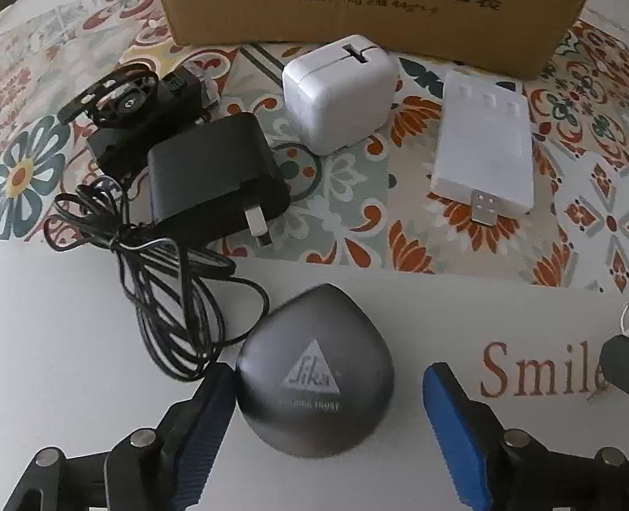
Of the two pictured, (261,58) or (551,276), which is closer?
(551,276)

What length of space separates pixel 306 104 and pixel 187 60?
0.395 ft

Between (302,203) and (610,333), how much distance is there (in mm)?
170

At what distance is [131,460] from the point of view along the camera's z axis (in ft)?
0.20

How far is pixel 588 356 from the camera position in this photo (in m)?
0.13

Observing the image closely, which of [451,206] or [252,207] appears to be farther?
[451,206]

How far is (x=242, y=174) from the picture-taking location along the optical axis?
0.13 meters

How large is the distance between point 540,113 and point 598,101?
0.08m

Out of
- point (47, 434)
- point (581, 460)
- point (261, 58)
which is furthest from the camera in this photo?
point (261, 58)

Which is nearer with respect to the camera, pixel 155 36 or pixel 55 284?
pixel 55 284

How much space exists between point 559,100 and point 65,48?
393 millimetres

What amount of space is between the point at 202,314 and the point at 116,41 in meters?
0.23

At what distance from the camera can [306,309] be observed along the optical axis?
114 mm

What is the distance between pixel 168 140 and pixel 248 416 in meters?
0.12

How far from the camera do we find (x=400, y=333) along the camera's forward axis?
5.41 inches

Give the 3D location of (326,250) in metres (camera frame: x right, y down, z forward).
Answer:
(0.005, -0.002, 0.149)

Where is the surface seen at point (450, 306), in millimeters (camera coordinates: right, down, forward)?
(57, 21, 140)

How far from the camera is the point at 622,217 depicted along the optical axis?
15.3 centimetres

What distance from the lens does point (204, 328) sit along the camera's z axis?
132 mm

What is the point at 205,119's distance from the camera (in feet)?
0.56

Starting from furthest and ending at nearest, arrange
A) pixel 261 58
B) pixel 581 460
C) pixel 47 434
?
1. pixel 261 58
2. pixel 47 434
3. pixel 581 460

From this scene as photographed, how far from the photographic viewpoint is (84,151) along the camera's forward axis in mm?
173

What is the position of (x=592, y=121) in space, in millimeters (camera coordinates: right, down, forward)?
(190, -97, 177)
